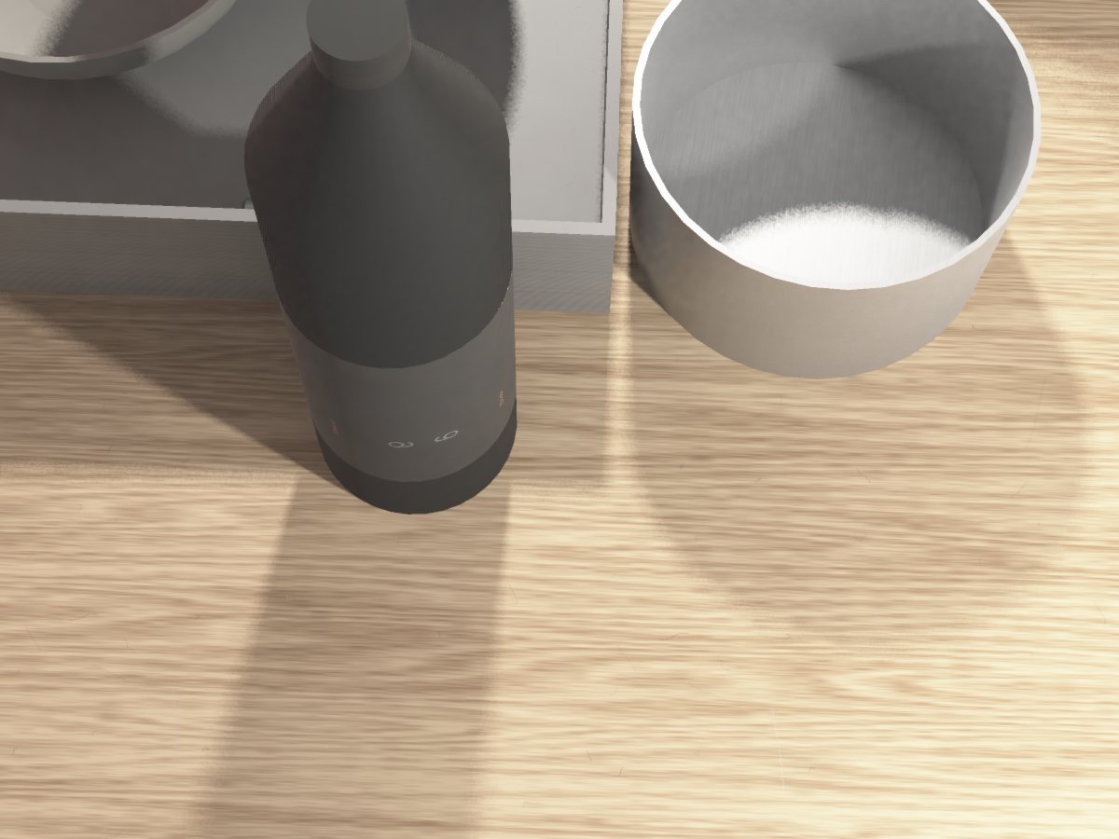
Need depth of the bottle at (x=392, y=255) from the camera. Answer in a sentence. The camera is 63.9 cm from the bottle at (x=392, y=255).
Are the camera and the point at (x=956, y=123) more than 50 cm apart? Yep
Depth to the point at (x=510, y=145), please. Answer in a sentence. The point at (x=510, y=145) sits about 92.4 cm away.
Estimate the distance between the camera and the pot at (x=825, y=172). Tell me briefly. Roughly 91.9 cm.
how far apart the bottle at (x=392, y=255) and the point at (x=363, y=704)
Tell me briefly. Looks like 25.4 cm.
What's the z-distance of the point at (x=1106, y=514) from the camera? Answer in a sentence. It's about 86.0 cm away.
